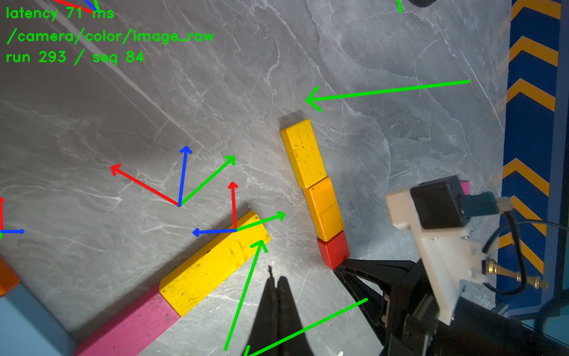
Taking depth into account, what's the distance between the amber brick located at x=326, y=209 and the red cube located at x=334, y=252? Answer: I'd say 2.0 in.
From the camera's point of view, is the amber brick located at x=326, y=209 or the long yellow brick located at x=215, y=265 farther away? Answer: The farther one is the amber brick.
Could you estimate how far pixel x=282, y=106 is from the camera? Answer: Maybe 7.8 in.
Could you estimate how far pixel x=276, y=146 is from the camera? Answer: Estimated at 7.8 in.
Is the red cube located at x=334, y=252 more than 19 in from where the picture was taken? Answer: No.
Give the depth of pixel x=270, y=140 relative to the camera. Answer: 7.7 in, roughly.
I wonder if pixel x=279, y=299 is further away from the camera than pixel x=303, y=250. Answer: No.
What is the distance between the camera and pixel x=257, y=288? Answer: 7.9 in from the camera.
